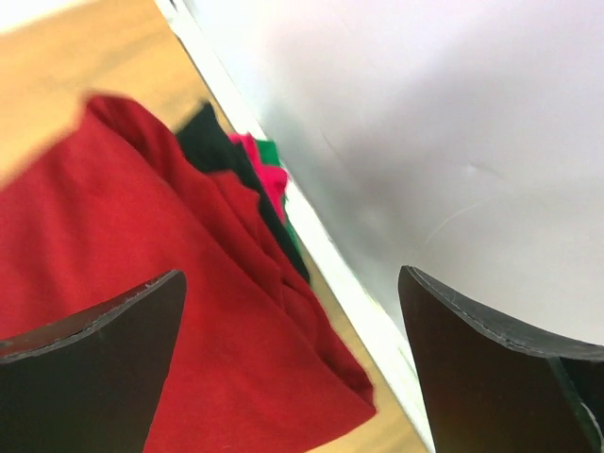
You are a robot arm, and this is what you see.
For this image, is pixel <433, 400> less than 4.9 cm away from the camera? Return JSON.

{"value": false}

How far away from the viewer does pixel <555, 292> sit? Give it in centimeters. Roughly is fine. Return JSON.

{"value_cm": 17}

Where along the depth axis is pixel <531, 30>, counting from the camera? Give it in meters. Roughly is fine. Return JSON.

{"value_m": 0.11}

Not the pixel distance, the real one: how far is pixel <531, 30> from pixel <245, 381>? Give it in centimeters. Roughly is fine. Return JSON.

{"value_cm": 22}

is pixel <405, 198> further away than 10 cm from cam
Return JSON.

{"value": true}

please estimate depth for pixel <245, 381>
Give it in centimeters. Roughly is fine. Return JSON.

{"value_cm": 23}

